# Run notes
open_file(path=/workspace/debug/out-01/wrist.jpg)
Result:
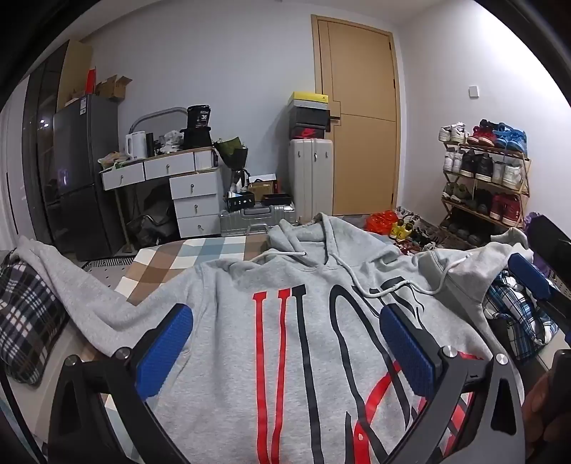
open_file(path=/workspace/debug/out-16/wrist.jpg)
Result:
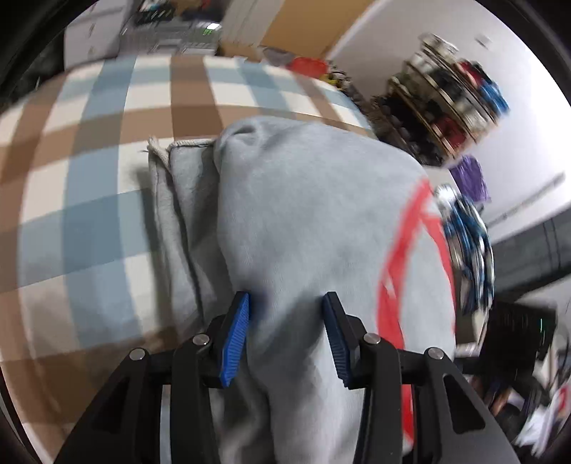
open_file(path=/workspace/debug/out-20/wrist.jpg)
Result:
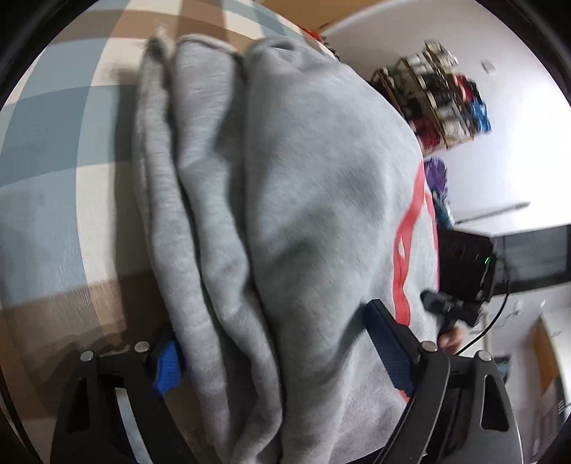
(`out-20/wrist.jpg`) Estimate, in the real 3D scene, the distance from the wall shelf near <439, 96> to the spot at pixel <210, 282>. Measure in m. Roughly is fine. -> 1.4 m.
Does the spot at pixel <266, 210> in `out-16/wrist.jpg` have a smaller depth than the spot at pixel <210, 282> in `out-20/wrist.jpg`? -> No.
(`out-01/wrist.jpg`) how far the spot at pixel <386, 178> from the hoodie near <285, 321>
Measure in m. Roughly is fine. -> 2.1 m.
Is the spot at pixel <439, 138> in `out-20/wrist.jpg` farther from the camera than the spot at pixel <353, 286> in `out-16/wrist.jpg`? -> Yes.
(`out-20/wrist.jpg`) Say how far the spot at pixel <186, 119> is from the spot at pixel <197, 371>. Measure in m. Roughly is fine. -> 0.1 m.
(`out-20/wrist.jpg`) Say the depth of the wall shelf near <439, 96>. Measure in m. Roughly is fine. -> 0.8 m.
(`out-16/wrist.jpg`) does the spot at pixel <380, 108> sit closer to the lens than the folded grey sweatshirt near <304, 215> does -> No.
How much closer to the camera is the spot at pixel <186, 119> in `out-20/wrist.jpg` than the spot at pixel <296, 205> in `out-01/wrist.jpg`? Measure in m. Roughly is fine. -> 1.4 m.
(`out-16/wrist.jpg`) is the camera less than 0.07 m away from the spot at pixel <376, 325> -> No.
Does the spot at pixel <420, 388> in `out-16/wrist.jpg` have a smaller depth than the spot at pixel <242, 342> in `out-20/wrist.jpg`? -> Yes.
